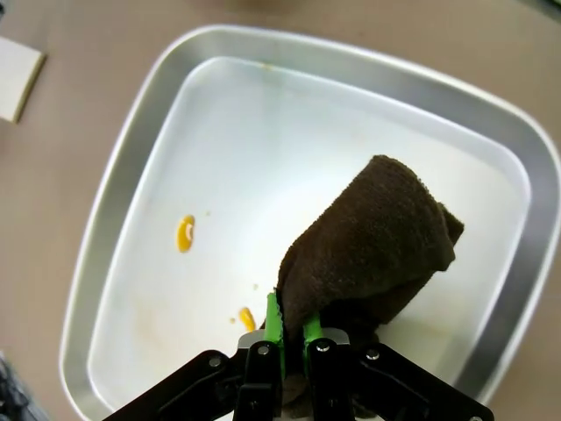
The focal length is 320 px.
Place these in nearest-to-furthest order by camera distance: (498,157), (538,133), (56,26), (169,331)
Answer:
(538,133)
(498,157)
(169,331)
(56,26)

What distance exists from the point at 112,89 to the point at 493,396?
407 millimetres

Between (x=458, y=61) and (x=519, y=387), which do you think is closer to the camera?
(x=519, y=387)

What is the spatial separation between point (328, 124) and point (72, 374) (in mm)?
306

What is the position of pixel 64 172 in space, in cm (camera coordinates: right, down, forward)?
(-22.6, -4.6, 28.0)

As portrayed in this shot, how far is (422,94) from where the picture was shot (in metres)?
0.177

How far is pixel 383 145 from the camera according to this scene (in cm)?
19.1

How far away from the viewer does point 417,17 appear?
19.1 cm

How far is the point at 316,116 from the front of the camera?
20.5 cm

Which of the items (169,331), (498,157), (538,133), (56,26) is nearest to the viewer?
(538,133)

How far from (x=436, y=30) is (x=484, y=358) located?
22.2cm

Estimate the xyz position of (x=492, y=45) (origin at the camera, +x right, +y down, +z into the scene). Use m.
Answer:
(0.153, -0.125, 0.173)

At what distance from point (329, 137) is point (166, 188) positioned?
0.414 ft

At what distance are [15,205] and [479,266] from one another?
48.6 cm

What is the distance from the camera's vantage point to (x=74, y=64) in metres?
0.300

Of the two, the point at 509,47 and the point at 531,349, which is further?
the point at 509,47

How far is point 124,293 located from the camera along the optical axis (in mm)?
236

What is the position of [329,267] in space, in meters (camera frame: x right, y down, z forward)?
(0.018, 0.019, 0.115)

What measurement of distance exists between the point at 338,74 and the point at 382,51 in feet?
0.128

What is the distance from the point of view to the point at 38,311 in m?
0.281

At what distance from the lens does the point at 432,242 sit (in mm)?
112

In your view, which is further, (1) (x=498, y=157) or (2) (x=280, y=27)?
(2) (x=280, y=27)

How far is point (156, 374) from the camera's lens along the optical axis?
223 mm
